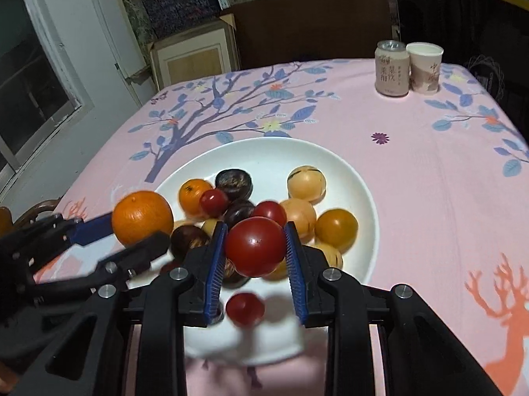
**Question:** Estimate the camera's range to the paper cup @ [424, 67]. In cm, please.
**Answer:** 31.5 centimeters

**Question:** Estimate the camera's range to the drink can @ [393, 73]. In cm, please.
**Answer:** 34.1 centimeters

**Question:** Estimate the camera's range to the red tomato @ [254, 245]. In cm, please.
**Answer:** 10.4 centimeters

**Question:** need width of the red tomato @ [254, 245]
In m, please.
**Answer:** 0.028 meters

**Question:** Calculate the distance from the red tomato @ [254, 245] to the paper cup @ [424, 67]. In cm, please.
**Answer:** 41.4 centimeters

